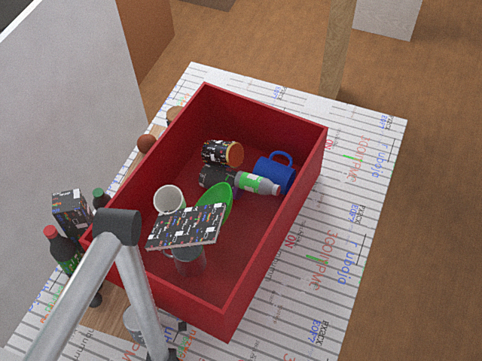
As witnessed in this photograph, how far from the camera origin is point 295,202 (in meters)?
1.392

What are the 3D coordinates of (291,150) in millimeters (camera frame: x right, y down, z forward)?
(153, -91, 1560)

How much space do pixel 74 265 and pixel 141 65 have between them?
5.908 feet

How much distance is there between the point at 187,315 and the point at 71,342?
1.037 ft

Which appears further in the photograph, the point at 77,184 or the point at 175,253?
the point at 77,184

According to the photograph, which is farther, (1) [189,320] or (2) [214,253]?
(2) [214,253]

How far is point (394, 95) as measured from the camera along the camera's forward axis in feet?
9.425

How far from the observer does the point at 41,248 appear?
1.847 meters

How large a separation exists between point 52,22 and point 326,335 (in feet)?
3.933

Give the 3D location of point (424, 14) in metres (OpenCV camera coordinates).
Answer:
(1.173, -1.062, 3.258)

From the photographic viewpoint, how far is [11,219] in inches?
64.39

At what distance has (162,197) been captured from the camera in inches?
53.72

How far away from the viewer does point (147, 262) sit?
1427 mm

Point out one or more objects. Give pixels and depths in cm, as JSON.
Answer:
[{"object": "can", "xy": [222, 153], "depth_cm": 141.8}]

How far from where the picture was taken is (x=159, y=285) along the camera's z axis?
1.184m

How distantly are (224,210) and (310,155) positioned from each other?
0.281 meters

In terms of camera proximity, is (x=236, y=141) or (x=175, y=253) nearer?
(x=175, y=253)

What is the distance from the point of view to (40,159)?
5.509 feet
